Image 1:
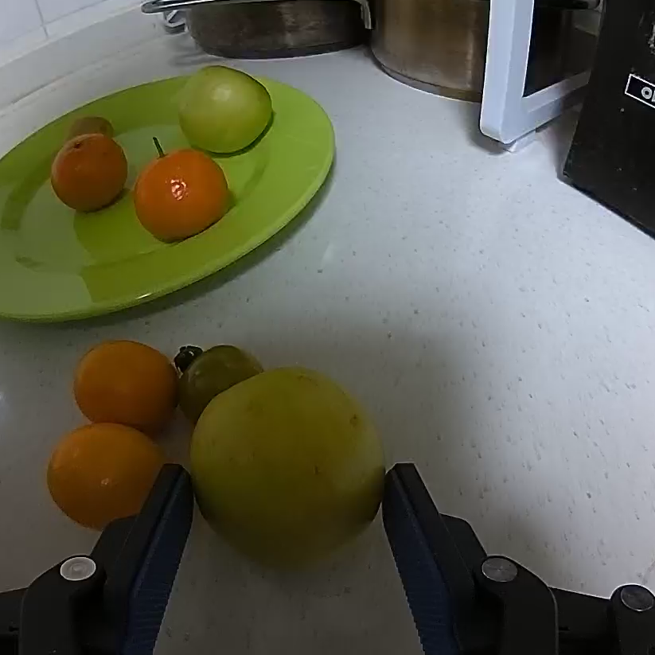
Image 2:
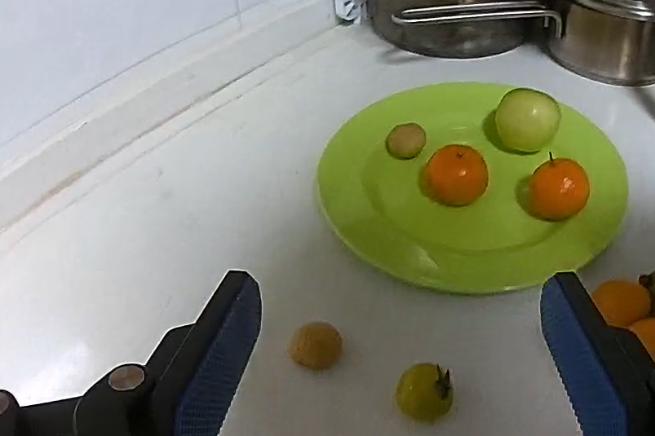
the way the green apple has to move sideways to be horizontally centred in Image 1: right.
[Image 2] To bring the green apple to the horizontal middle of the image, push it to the left.
